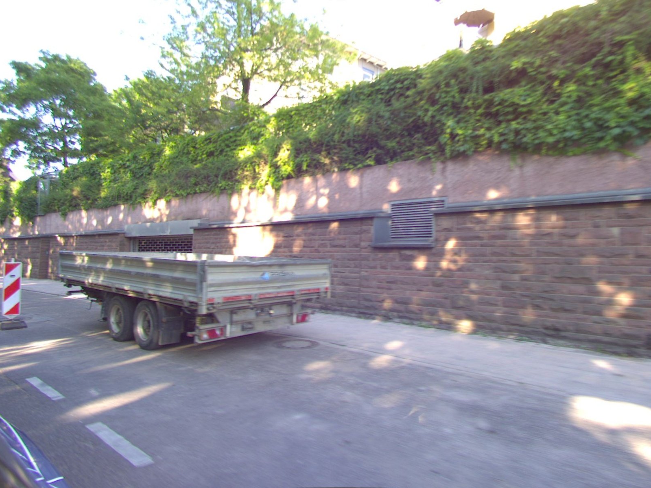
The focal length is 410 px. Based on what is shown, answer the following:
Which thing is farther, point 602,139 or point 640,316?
point 602,139

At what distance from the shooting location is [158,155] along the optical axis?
17.8 m

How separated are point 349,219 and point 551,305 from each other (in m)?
4.70

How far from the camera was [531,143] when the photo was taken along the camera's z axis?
746 centimetres

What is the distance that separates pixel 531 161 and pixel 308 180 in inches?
233

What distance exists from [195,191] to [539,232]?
40.1ft

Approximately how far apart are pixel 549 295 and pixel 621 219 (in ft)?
5.16

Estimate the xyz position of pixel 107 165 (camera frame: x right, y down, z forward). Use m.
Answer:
(-10.69, -3.75, 20.46)

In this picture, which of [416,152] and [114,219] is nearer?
[416,152]

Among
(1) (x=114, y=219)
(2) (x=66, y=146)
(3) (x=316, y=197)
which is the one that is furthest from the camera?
(2) (x=66, y=146)

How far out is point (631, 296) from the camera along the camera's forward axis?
230 inches

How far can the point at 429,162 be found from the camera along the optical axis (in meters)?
8.98

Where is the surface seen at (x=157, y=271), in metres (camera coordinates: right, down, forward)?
(-2.40, 0.38, 5.92)

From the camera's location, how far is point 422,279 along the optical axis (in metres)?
8.29

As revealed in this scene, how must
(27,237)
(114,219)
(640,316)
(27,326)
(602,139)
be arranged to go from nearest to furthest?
(640,316) → (602,139) → (27,326) → (114,219) → (27,237)

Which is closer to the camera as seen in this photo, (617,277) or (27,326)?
(617,277)

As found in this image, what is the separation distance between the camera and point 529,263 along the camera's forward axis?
22.8ft

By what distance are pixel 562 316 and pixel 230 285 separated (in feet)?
17.4

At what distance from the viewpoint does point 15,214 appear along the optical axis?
26.4m

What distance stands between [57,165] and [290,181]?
24.6 meters

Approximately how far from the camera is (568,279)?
255 inches

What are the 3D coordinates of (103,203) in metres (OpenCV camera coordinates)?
(-10.58, -1.91, 19.89)

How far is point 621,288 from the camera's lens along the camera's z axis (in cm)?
601
